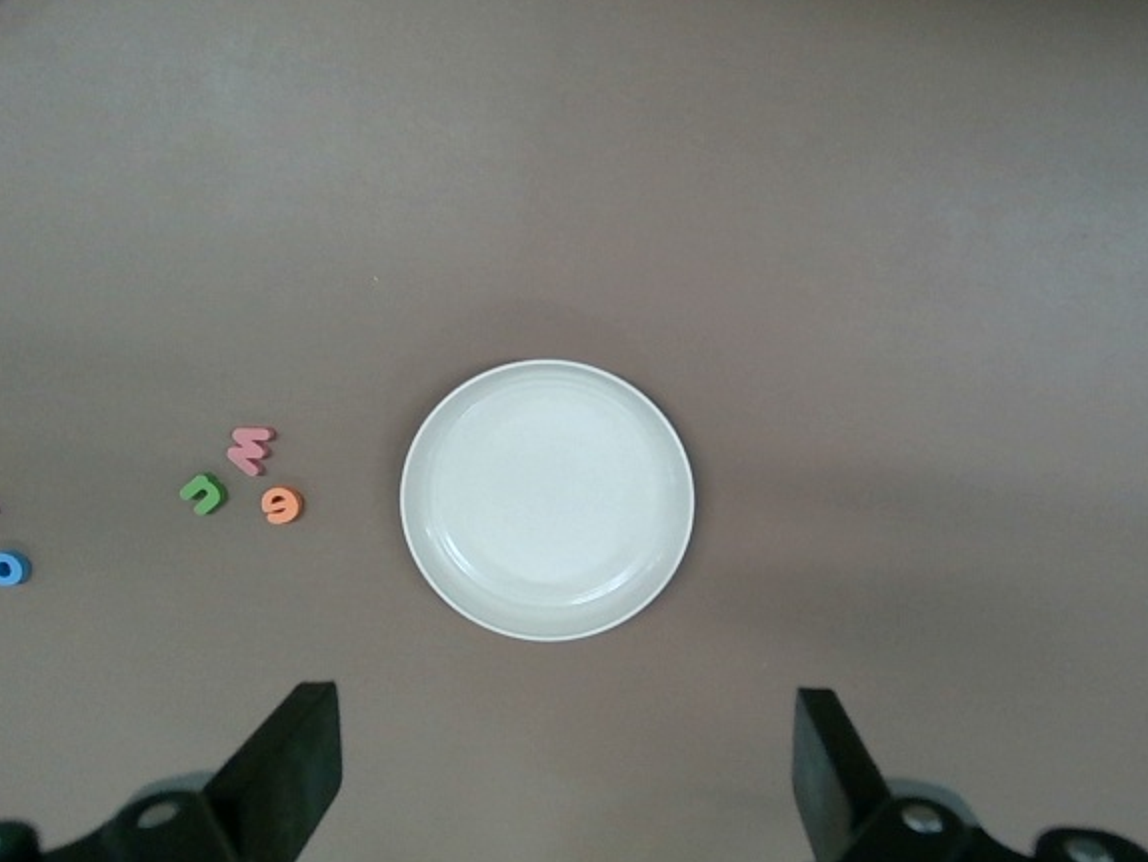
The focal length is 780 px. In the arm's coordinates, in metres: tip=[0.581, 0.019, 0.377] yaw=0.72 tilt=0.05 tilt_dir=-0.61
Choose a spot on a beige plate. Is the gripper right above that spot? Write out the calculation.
Beige plate: pixel (545, 499)
Going straight down, the gripper lands at: (597, 421)
Gap right in the image ≈ -0.038 m
Gap up in the image ≈ -0.055 m
Image right, in the arm's axes = (cos(yaw), sin(yaw)) = (cos(0.72), sin(0.72)) = (0.752, 0.659)
Image up, in the arm's axes = (-sin(yaw), cos(yaw)) = (-0.659, 0.752)
Move = gap right · image right + gap up · image up = -0.038 · (0.752, 0.659) + (-0.055) · (-0.659, 0.752) = (0.008, -0.066) m
New position = tip + move = (0.581, 0.019) + (0.008, -0.066) = (0.589, -0.047) m
Length of the move = √(0.008² + (-0.066)²) = 0.066 m
Lined up (within 0.02 m)? 0.066 ≥ 0.02, so no
